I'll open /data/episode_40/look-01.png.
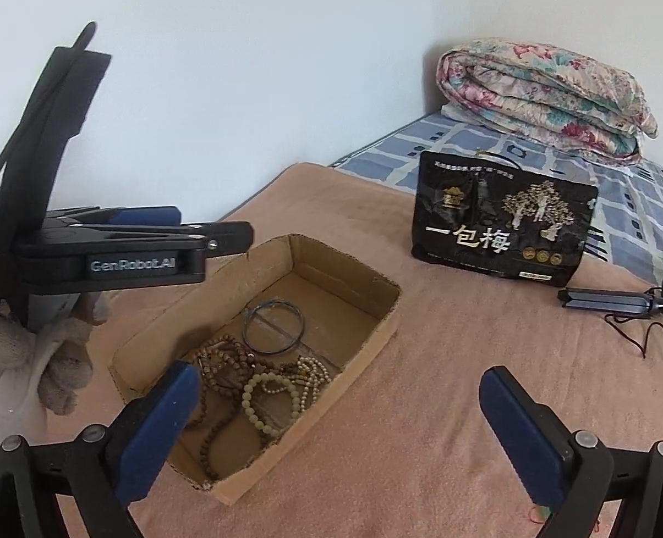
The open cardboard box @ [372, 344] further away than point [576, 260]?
nope
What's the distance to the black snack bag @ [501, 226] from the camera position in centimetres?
approx. 38.6 centimeters
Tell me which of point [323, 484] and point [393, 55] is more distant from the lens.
point [393, 55]
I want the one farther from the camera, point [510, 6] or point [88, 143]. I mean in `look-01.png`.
point [510, 6]
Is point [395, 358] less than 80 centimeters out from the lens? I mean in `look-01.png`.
yep
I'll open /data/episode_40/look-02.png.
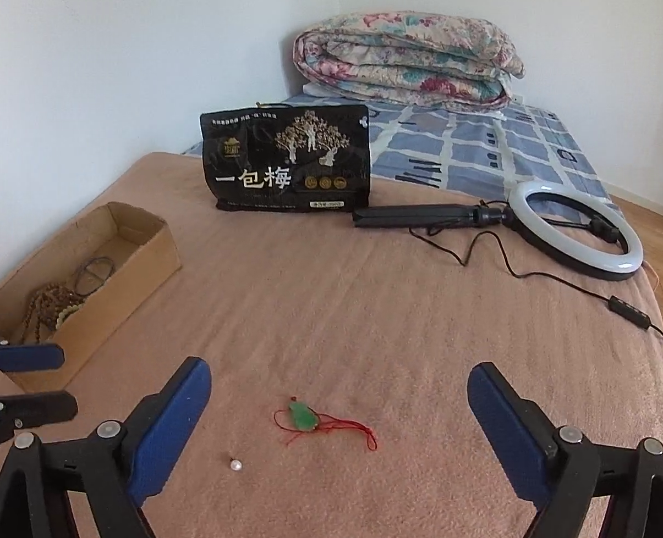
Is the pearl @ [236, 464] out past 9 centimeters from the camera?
yep
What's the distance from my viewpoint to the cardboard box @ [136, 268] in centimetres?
approx. 32.1 centimeters
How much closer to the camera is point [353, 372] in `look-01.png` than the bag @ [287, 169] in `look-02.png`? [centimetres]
15.5 centimeters
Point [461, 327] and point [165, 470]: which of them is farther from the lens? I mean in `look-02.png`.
point [461, 327]
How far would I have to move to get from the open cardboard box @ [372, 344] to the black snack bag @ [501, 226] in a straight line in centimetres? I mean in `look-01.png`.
approx. 23.3 centimeters
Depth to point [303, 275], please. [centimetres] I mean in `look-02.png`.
approx. 37.7 centimeters
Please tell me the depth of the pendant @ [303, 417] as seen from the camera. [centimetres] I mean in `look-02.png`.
approx. 24.9 centimeters
